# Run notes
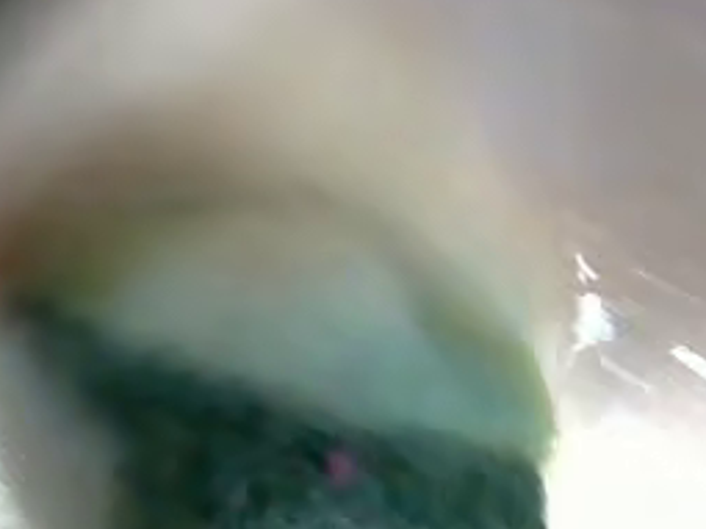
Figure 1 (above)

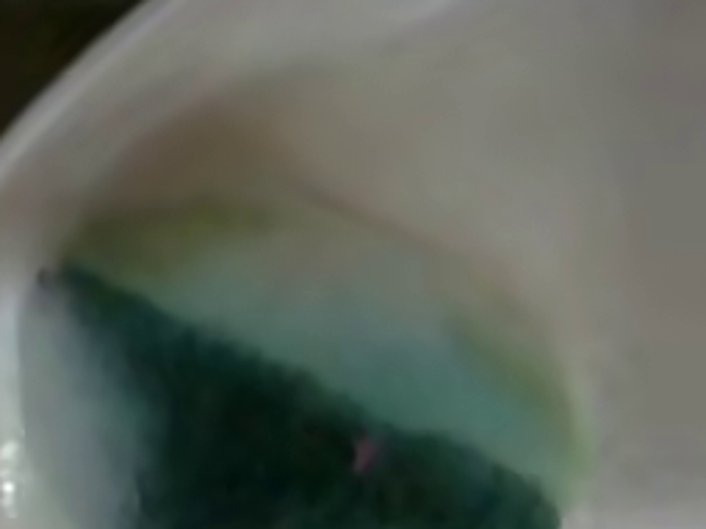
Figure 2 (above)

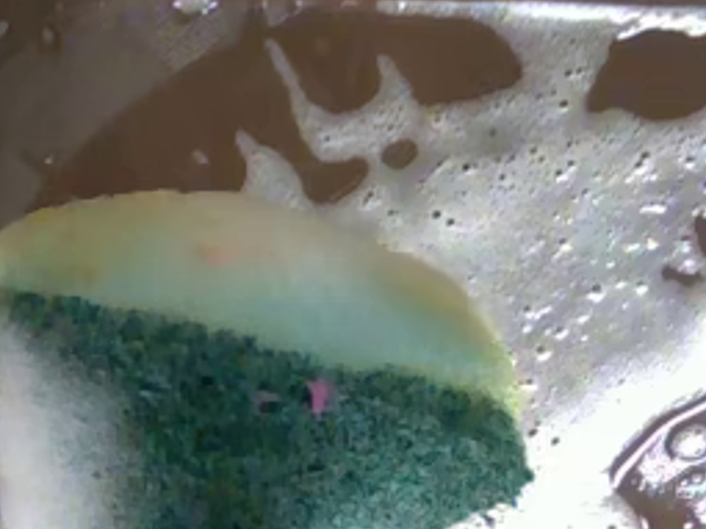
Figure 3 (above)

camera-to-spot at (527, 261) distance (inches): 6.2
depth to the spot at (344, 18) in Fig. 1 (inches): 3.0
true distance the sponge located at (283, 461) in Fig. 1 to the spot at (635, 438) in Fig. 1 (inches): 1.5
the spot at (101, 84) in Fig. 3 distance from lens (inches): 5.5
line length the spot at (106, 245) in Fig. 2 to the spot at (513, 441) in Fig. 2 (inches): 1.7
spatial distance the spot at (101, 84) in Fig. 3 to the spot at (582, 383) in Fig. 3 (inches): 3.8
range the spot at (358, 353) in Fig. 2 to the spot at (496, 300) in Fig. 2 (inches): 0.6
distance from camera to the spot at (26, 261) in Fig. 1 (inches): 3.0
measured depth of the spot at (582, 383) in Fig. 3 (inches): 6.5
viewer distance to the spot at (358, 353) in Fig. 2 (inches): 3.3
